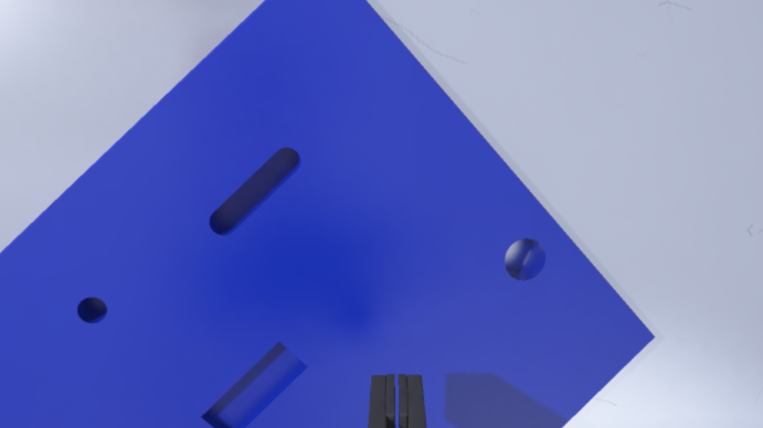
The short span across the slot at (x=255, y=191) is 0.7 cm.
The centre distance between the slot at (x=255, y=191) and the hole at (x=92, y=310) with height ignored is 5.0 cm.
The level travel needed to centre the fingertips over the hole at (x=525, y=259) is 5.0 cm.
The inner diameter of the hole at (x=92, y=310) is 0.7 cm.
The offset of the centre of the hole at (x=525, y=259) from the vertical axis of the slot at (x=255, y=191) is 7.7 cm.
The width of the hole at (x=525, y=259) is 1.2 cm.
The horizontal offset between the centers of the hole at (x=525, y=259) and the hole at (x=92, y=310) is 11.5 cm.
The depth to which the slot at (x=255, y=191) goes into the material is 0.9 cm.
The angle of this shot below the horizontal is 74 degrees.
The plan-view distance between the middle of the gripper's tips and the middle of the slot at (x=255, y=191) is 5.6 cm.
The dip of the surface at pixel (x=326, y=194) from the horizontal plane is 0 degrees.
